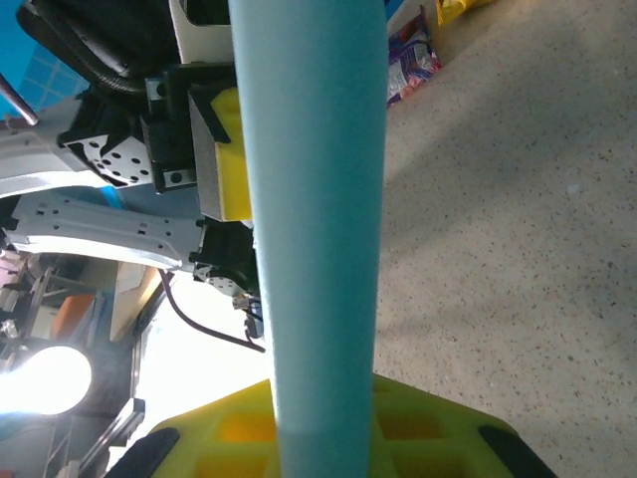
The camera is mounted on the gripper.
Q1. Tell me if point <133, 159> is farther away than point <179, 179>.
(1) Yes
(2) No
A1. (1) Yes

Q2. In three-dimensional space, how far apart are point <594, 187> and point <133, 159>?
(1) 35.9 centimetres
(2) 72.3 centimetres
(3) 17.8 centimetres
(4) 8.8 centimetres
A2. (1) 35.9 centimetres

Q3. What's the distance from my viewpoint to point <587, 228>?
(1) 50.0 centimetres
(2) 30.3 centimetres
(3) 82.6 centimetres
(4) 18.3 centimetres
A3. (2) 30.3 centimetres

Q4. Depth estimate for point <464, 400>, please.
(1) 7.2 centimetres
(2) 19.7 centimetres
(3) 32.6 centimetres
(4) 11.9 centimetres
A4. (3) 32.6 centimetres

